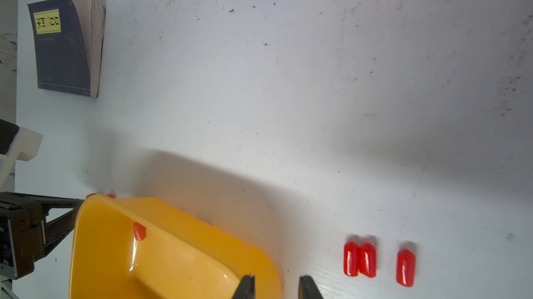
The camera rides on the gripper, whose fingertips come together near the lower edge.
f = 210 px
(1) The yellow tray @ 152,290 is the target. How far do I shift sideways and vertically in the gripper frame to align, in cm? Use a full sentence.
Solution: To center the yellow tray @ 152,290 on the tool axis, the gripper moves 15.9cm to the left and 16.4cm down.
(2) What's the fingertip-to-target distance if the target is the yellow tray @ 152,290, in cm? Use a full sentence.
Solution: From the fingertips, the distance to the yellow tray @ 152,290 comes to 25.4cm.
